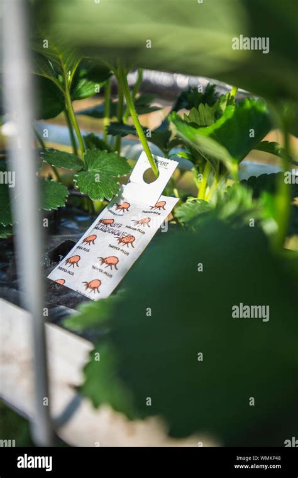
Say which is physically larger, the white paper sachet or the green leaf seen at x=114, y=105.
Answer:
The white paper sachet
Could you estimate how far the white paper sachet is from the camera? A rough figure will do.
Answer:
50 cm
